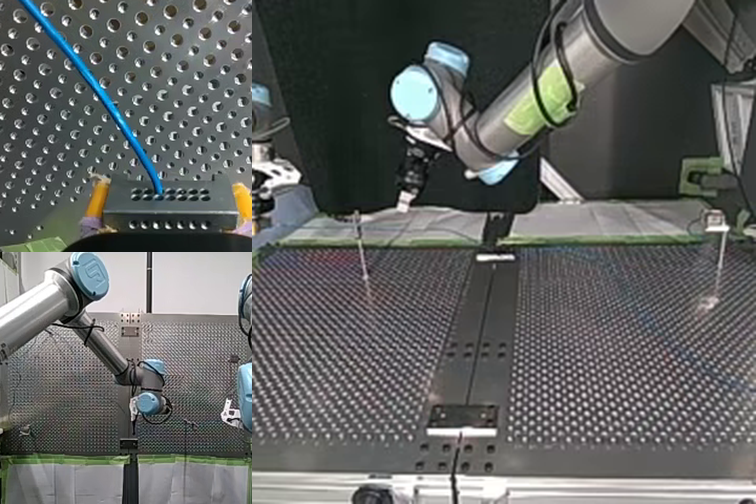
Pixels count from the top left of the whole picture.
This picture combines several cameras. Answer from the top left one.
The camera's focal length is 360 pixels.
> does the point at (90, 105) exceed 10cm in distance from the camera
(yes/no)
Yes
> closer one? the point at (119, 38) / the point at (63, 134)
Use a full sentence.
Of the two, the point at (119, 38) and the point at (63, 134), the one nearest the camera is the point at (119, 38).
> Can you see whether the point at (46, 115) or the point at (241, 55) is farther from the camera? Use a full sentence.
Of the point at (46, 115) and the point at (241, 55), the one farther from the camera is the point at (46, 115).
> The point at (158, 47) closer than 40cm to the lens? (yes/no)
Yes
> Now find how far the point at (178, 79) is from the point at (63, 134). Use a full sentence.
Taking depth into account, the point at (63, 134) and the point at (178, 79) are 10.8cm apart.
